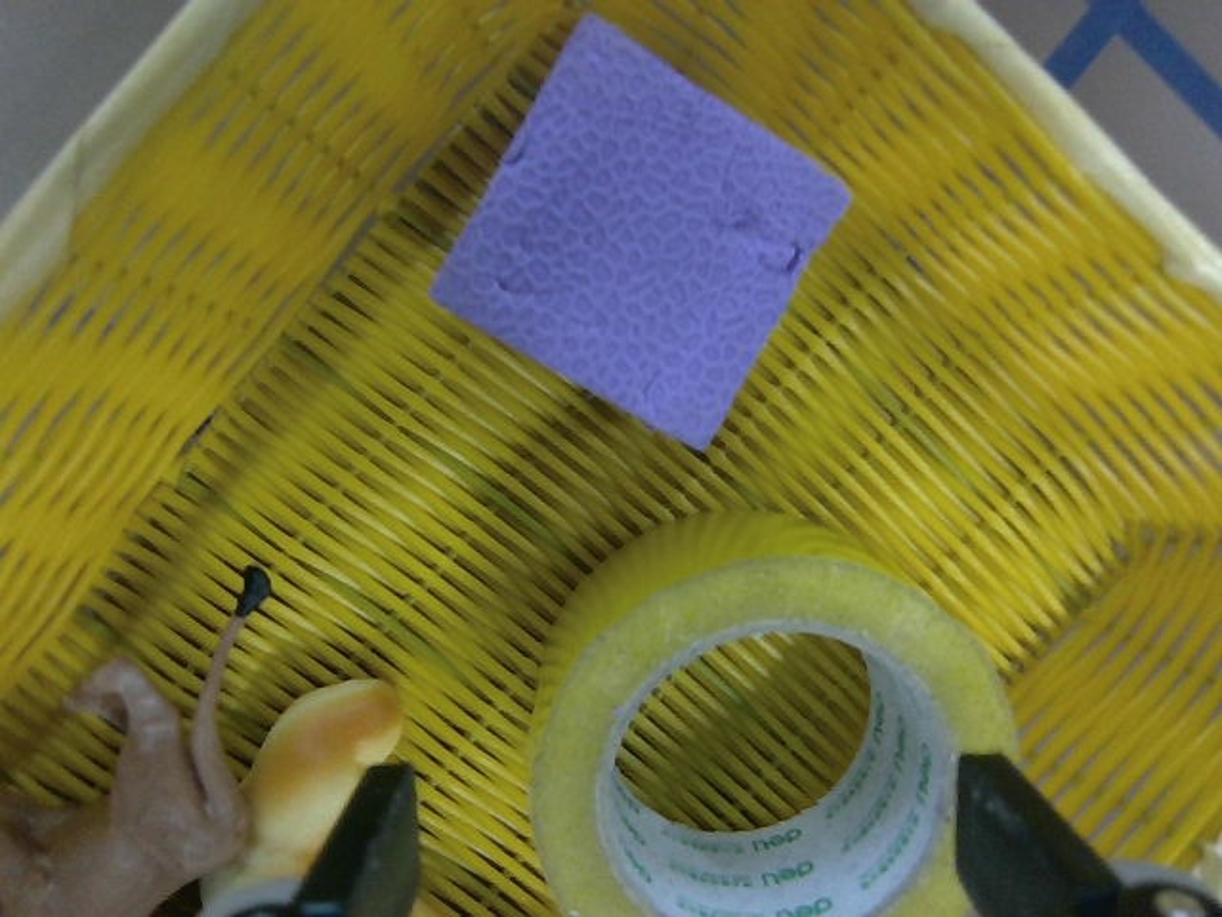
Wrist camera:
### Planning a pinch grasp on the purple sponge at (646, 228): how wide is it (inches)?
Approximately 2.4 inches

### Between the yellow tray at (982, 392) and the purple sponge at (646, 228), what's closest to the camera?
The purple sponge

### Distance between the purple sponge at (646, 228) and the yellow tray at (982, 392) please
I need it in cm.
Approximately 12.9 centimeters

